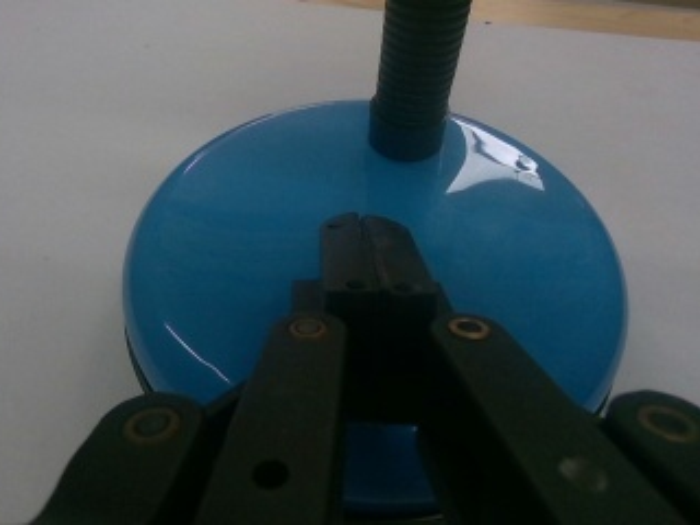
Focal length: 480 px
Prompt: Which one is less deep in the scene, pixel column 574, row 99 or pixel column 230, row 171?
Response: pixel column 230, row 171

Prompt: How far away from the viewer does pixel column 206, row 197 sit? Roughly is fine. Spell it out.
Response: fourteen centimetres

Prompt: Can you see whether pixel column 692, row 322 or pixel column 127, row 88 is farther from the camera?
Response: pixel column 127, row 88

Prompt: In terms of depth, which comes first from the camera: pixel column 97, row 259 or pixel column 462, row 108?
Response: pixel column 97, row 259

